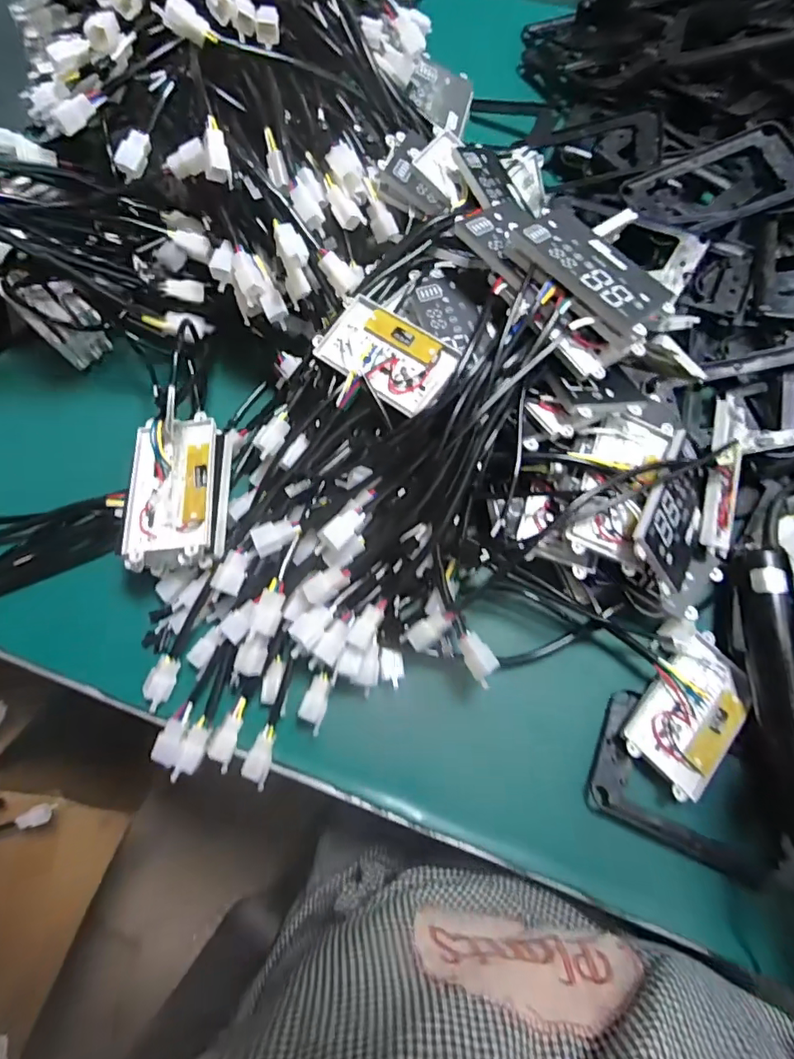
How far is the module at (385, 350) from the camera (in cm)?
40.3
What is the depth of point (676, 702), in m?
0.379
